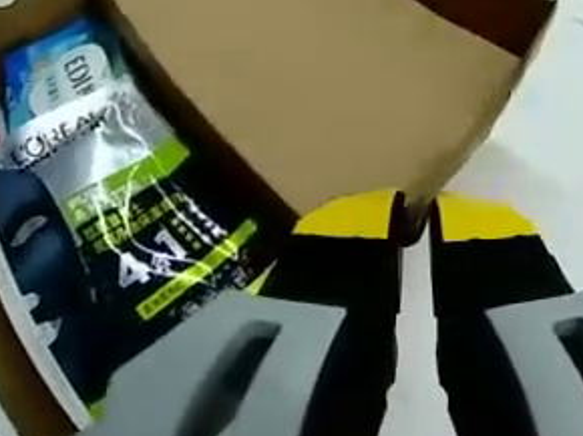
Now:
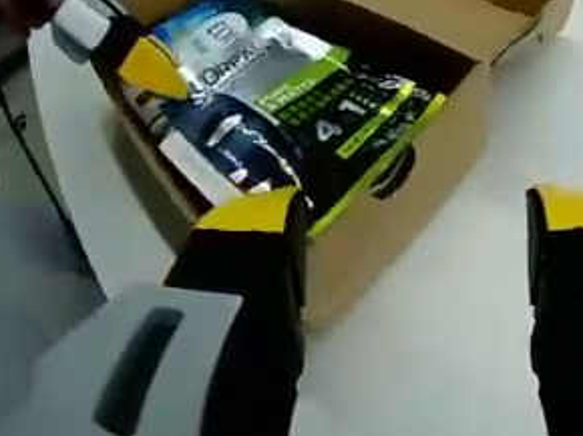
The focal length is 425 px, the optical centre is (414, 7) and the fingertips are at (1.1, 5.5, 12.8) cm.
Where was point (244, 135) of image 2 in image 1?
[44, 248]
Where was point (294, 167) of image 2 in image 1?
[86, 315]
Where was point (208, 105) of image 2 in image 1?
[23, 186]
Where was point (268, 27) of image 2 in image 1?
[115, 86]
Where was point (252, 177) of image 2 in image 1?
[44, 309]
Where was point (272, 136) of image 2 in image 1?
[72, 261]
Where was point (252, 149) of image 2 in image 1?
[51, 270]
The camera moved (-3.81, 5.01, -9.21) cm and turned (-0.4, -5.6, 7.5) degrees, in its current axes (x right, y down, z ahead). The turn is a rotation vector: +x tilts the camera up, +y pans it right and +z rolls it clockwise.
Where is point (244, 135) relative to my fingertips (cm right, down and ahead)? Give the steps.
In image 1: (44, 248)
Lens distortion: too large to triangulate
Depth ≈ 21.0 cm
Right of the camera ≈ -9.2 cm
Down from the camera ≈ 7.0 cm
Offset = (right, down, depth) − fingertips = (-9.2, 7.0, 21.0) − (1.1, 5.5, 12.8) = (-10.3, 1.5, 8.2) cm
Between the fingers? no
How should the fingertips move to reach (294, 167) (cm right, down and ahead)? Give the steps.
In image 1: (86, 315)
Lens distortion: too large to triangulate
Depth ≈ 19.4 cm
Right of the camera ≈ -5.9 cm
Down from the camera ≈ 8.0 cm
Offset = (right, down, depth) − fingertips = (-5.9, 8.0, 19.4) − (1.1, 5.5, 12.8) = (-7.0, 2.5, 6.6) cm
Between the fingers? no
